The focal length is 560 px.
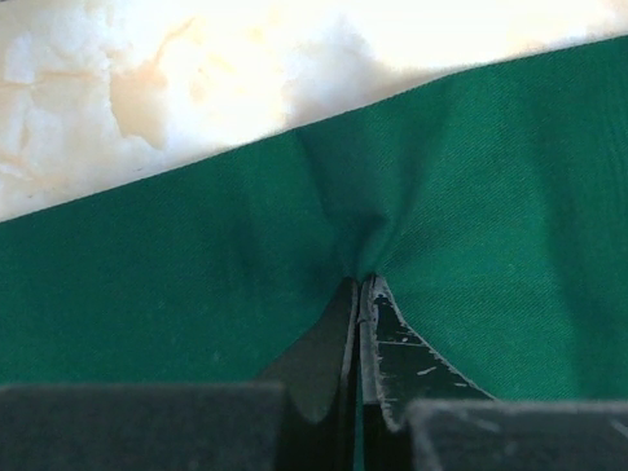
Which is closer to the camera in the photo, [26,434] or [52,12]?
[26,434]

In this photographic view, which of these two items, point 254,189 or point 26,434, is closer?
point 26,434

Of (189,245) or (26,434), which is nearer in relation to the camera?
(26,434)

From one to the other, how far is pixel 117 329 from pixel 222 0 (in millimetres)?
87

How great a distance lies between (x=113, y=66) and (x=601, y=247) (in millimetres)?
133

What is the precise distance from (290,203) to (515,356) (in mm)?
74

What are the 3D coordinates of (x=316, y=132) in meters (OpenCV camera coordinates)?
(0.001, -0.026, 0.140)

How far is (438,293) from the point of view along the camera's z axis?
14.6cm

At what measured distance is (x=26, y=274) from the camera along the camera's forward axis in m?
0.147

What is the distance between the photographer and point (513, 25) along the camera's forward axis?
13.7 centimetres

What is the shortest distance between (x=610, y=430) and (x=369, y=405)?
0.043m

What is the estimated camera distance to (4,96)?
141 mm

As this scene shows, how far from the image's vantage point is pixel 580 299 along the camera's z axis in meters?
0.146

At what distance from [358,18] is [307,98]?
2.4 centimetres

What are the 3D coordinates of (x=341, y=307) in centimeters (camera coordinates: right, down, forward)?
(0.6, 1.5, 11.9)

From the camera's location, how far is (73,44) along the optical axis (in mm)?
139

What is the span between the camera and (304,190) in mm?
143

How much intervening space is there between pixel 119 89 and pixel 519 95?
0.328ft

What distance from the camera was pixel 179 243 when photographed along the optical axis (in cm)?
14.6

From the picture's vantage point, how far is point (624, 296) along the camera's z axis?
14.6 cm

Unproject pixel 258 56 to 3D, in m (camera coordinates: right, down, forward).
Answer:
(-0.014, -0.045, 0.139)
